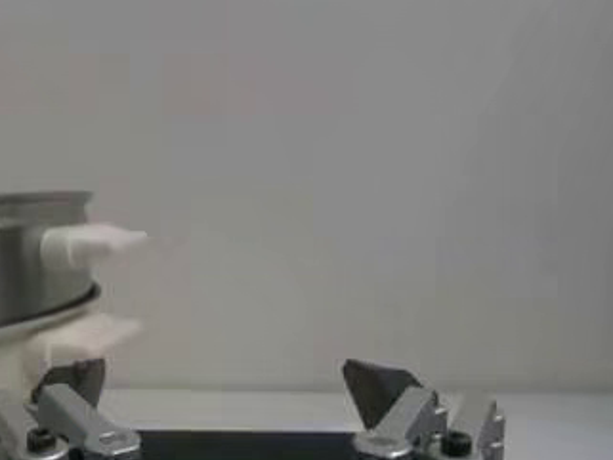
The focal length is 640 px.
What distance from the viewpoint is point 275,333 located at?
26.91 inches

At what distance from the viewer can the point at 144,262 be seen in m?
0.67

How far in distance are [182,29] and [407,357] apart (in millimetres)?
417

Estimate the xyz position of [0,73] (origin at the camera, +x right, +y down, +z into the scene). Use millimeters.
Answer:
(-337, -174, 656)

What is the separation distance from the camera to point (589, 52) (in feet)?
2.19

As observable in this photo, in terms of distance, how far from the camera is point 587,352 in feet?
2.28

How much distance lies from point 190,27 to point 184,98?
7.3 centimetres

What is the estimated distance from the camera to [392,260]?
26.76 inches

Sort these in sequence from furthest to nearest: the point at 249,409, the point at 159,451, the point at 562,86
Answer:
1. the point at 562,86
2. the point at 249,409
3. the point at 159,451

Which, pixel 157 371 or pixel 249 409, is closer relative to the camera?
pixel 249 409

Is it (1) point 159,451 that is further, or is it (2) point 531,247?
(2) point 531,247

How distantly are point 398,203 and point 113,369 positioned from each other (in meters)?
0.35

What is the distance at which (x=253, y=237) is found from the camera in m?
0.67

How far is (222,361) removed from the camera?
2.242 ft

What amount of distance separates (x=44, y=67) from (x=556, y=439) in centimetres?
60.4

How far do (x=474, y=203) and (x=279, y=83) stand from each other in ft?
0.76

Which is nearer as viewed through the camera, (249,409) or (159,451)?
(159,451)

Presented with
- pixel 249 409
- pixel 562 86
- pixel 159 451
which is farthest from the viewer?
pixel 562 86

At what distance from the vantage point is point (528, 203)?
0.68m

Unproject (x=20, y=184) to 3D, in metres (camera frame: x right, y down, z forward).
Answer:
(-0.318, -0.051, 0.665)

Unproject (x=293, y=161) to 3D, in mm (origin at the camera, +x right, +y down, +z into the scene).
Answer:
(-16, -71, 662)

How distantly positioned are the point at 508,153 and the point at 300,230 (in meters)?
0.22

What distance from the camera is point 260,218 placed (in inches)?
26.43
